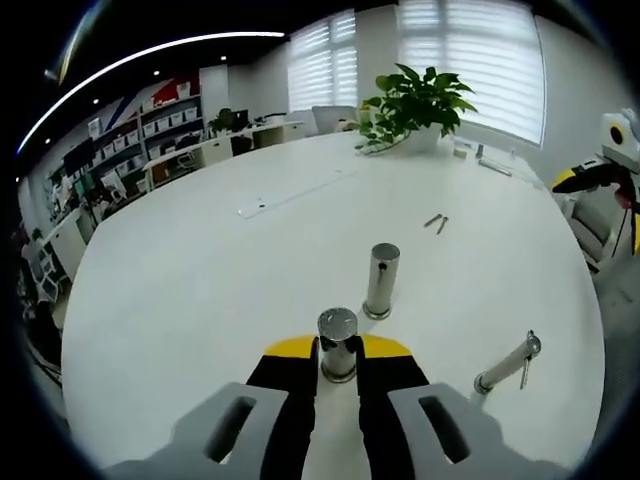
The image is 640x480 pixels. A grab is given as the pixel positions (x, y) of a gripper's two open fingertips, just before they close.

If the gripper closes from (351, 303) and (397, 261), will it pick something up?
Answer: Yes

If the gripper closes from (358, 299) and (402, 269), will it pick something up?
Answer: Yes

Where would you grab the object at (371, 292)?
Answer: [[354, 278], [407, 286]]

